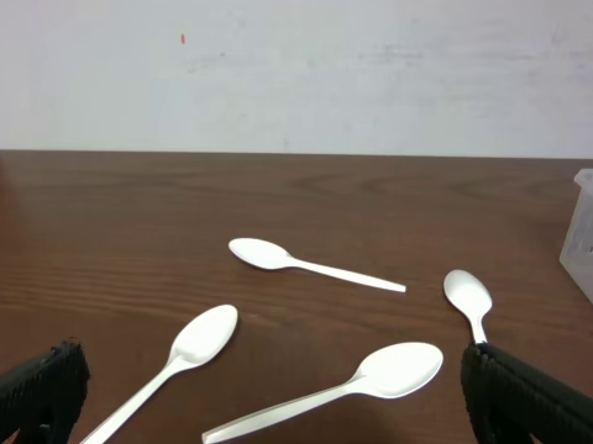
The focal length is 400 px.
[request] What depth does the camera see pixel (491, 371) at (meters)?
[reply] Depth: 0.084 meters.
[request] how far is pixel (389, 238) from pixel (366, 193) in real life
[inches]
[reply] Estimated: 4.0 inches.
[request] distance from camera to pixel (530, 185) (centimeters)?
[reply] Its depth is about 53.1 centimeters.
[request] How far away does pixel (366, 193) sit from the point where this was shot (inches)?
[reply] 20.1 inches, roughly.
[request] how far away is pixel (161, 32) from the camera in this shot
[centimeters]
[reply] It's 52.7 centimeters away.
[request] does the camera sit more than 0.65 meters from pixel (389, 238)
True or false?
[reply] false
